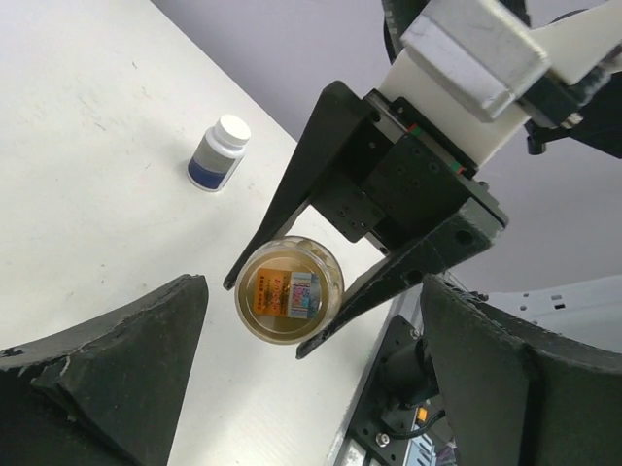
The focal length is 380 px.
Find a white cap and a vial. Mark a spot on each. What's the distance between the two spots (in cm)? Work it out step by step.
White cap: pixel (231, 131), depth ~ 41.7 cm
Vial: pixel (221, 149), depth ~ 42.3 cm
Offset across the image ~ 2.3 cm
Depth offset = 42.3 - 41.7 = 0.6 cm
Straight-line distance = sqrt(offset across the image**2 + depth offset**2) = sqrt(2.3**2 + 0.6**2) = 2.4 cm
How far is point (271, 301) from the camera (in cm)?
15.1
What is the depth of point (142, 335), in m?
0.096
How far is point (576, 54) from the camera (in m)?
0.113
